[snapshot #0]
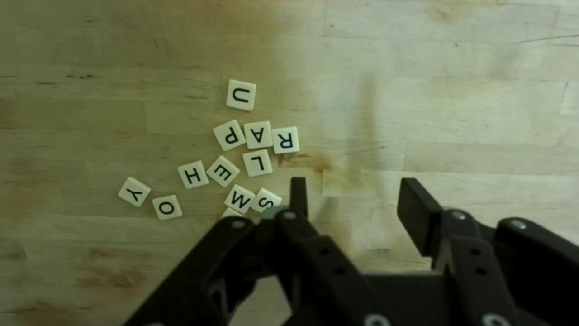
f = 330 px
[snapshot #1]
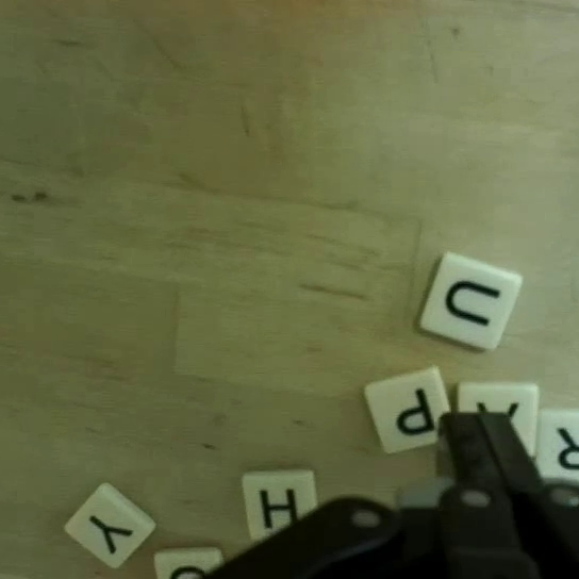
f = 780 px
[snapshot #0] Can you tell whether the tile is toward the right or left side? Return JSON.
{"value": "left"}
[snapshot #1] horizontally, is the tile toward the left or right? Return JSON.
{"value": "left"}
